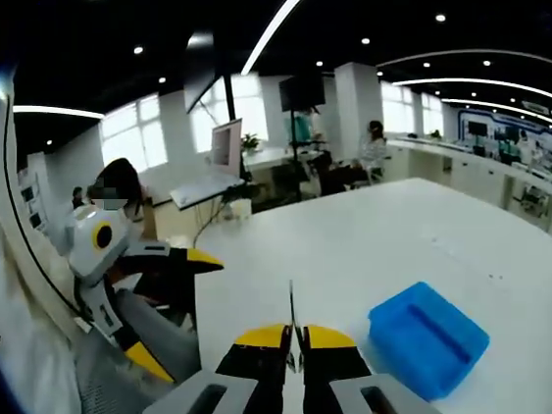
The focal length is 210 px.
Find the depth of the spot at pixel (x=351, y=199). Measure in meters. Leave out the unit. 0.770
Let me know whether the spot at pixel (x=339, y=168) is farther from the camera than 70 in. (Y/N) Y
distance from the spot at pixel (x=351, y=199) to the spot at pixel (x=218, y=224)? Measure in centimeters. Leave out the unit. 51.3
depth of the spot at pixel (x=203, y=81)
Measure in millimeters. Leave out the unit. 609
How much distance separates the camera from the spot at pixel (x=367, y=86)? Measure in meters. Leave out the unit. 3.430
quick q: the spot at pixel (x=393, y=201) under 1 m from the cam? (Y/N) Y
